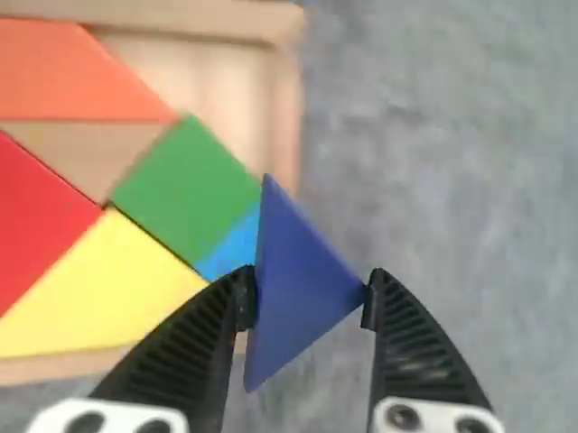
In the comparison between the spot at pixel (507, 360) and the spot at pixel (439, 195), the closer to the camera is the spot at pixel (439, 195).
In the comparison between the spot at pixel (302, 14) and the spot at pixel (391, 210), the closer to the camera is the spot at pixel (302, 14).
In the comparison between the spot at pixel (428, 141) and the spot at pixel (166, 134), the closer to the camera is the spot at pixel (166, 134).
Seen from the camera, the spot at pixel (79, 252) lies at a depth of 5.0 inches.
The direct distance between the spot at pixel (79, 252) and the spot at pixel (391, 210) works out to 4.6 inches.
The 3D distance between the spot at pixel (507, 360) and the spot at pixel (439, 195) comes to 4.5 inches.
